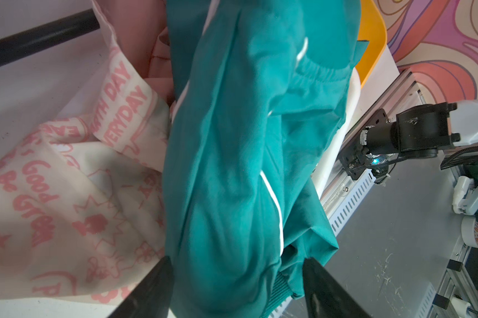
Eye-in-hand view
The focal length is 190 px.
finger alignment to the pink-and-cream printed jacket at x=56, y=186: Left by 105 mm, up by 27 mm.
the pink-and-cream printed jacket at x=56, y=186 distance from viewpoint: 108 mm.
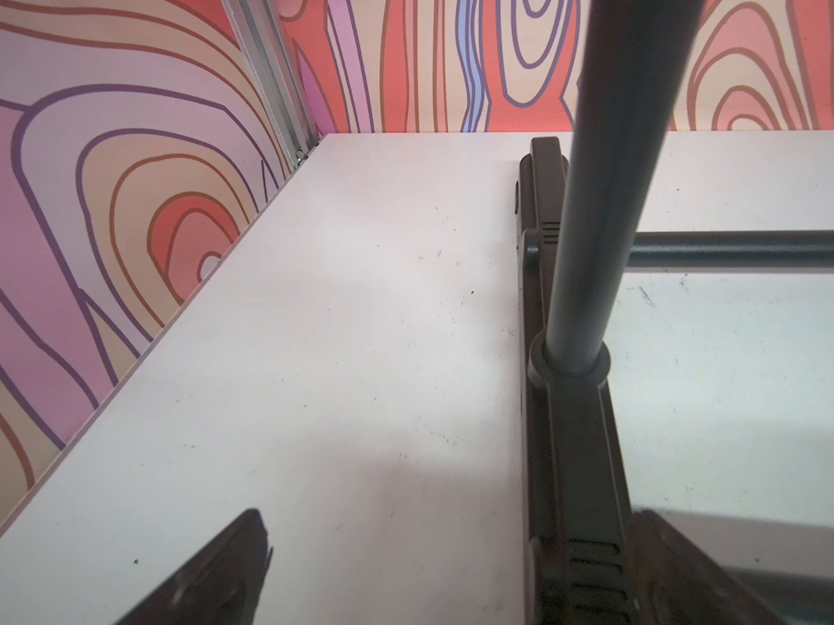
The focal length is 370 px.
the rack at x=570, y=455 distance from viewpoint: 134 mm.
